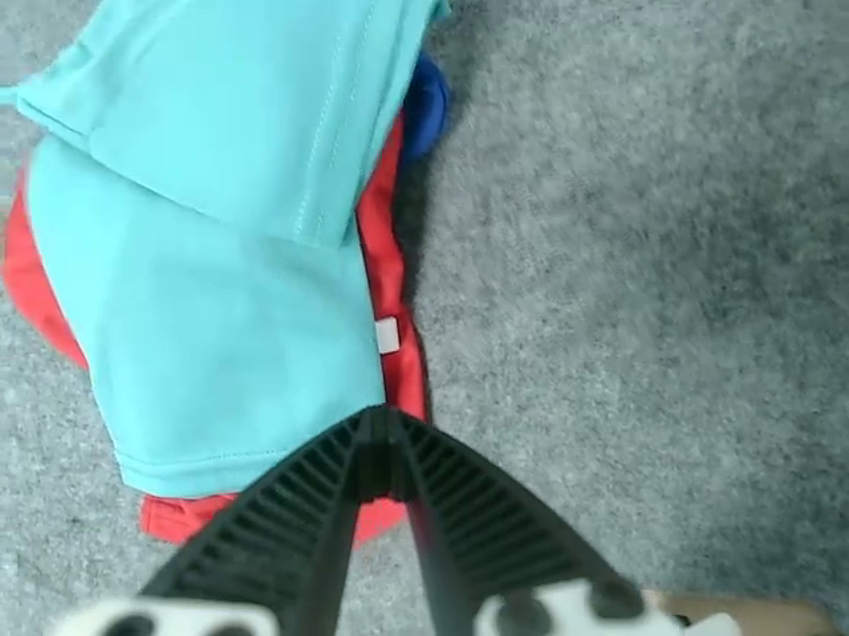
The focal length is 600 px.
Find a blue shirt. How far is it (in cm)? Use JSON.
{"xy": [429, 100], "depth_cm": 22.8}
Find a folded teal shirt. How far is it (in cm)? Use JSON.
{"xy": [227, 293], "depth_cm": 22.3}
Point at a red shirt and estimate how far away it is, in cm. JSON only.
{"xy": [384, 285], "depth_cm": 24.0}
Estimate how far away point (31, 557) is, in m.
0.324
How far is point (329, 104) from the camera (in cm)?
20.0
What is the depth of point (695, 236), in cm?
22.7
